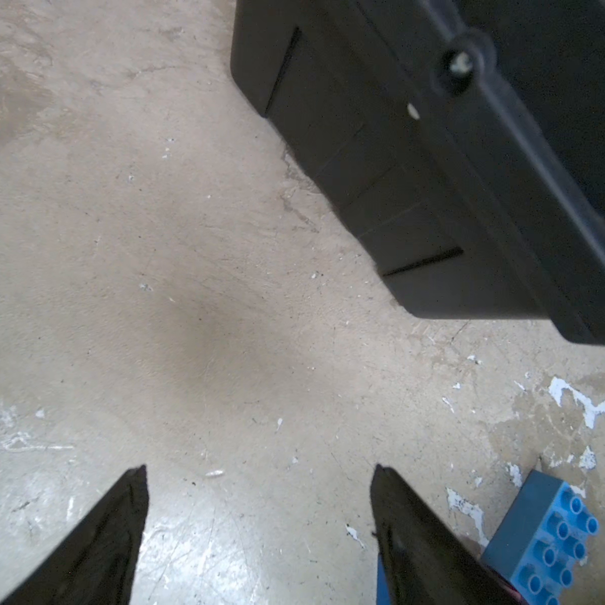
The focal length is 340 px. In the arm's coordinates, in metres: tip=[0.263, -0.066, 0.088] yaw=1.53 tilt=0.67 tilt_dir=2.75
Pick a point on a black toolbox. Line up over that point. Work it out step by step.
Black toolbox: pixel (521, 143)
Where the gripper would land: (222, 429)
Offset right in the image ≈ 0.061 m
Offset up in the image ≈ 0.087 m
Image right, in the arm's axes = (cos(yaw), sin(yaw)) = (cos(1.53), sin(1.53)) = (0.041, 0.999)
Image up, in the arm's axes = (-sin(yaw), cos(yaw)) = (-0.999, 0.041)
Move = offset right * image right + offset up * image up = 0.061 * (0.041, 0.999) + 0.087 * (-0.999, 0.041) = (-0.084, 0.065) m
Goal = tip + move = (0.263, -0.066) + (-0.084, 0.065) = (0.179, -0.001) m
Length of the move = sqrt((-0.084)^2 + 0.065^2) = 0.106 m
Lined up already (within 0.02 m)? 0.106 >= 0.02, so no
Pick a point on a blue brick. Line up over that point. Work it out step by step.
Blue brick: pixel (538, 545)
Where the gripper would land: (222, 429)
Offset right in the image ≈ 0.173 m
Offset up in the image ≈ -0.063 m
Image right, in the arm's axes = (cos(yaw), sin(yaw)) = (cos(1.53), sin(1.53)) = (0.041, 0.999)
Image up, in the arm's axes = (-sin(yaw), cos(yaw)) = (-0.999, 0.041)
Move = offset right * image right + offset up * image up = 0.173 * (0.041, 0.999) + (-0.063) * (-0.999, 0.041) = (0.070, 0.170) m
Goal = tip + move = (0.263, -0.066) + (0.070, 0.170) = (0.333, 0.104) m
Length of the move = sqrt(0.070^2 + 0.170^2) = 0.184 m
Lined up already (within 0.02 m)? 0.184 >= 0.02, so no
